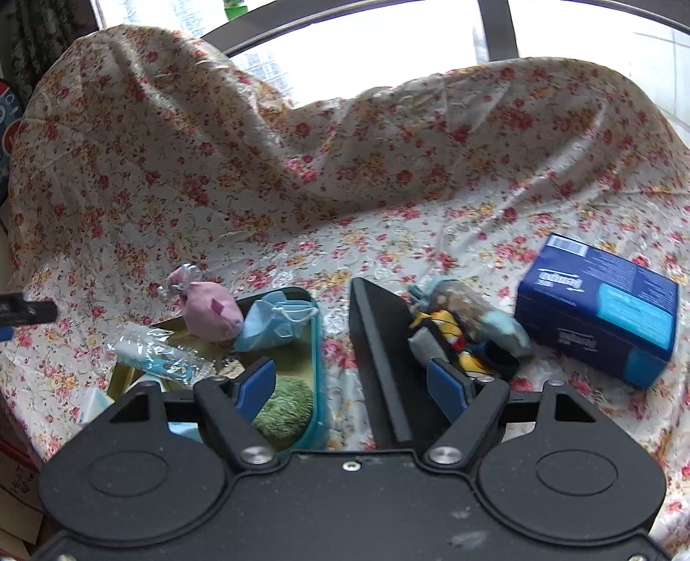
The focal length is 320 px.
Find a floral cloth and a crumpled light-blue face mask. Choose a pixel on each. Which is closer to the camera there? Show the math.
Floral cloth: pixel (345, 181), depth ≈ 49.3 cm
Crumpled light-blue face mask: pixel (276, 326), depth ≈ 30.3 cm
Comparison: 30.3 < 49.3
Closer: crumpled light-blue face mask
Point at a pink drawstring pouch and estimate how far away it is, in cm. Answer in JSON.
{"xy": [211, 313], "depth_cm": 30.0}
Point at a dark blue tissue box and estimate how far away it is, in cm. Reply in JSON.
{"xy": [600, 309], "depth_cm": 19.3}
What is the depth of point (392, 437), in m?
0.180
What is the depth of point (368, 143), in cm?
46.3
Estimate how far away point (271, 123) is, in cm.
48.2
